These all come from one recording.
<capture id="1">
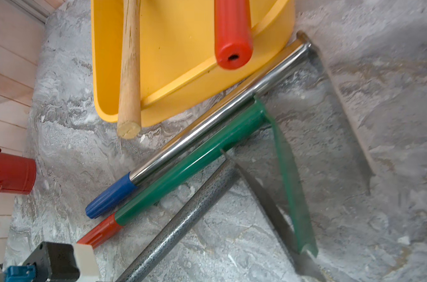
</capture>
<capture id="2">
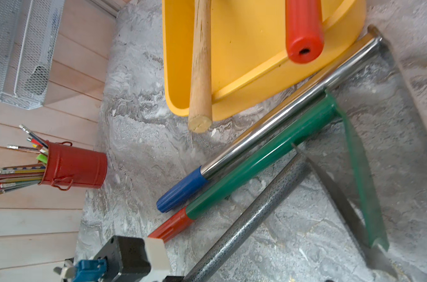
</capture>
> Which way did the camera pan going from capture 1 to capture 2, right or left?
Left.
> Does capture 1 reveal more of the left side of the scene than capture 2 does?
No.
